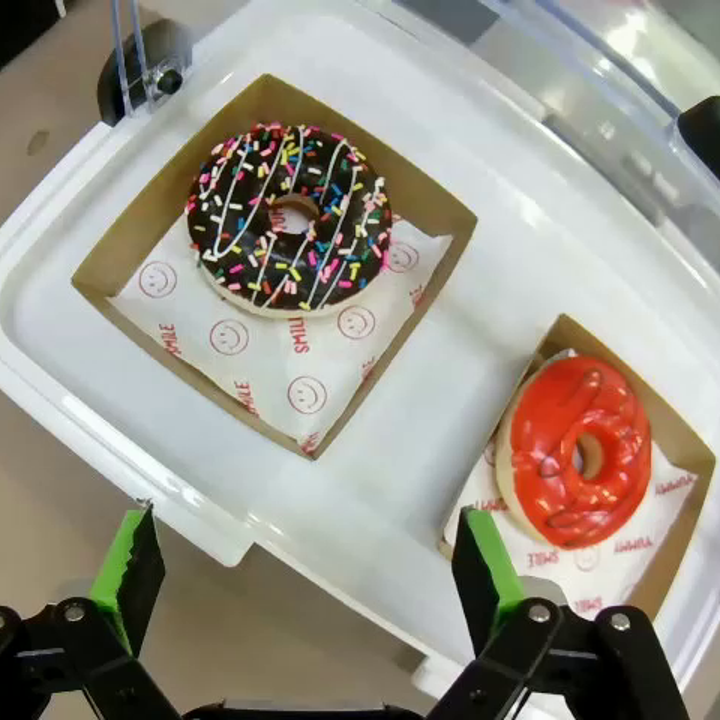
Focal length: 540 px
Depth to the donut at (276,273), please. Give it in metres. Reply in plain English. Somewhere near 0.22 m.
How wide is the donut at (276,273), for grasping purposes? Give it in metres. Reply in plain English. 0.09 m or so.
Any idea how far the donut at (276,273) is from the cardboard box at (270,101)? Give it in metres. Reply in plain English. Straight line: 0.10 m.
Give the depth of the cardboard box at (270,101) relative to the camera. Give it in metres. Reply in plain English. About 0.25 m.
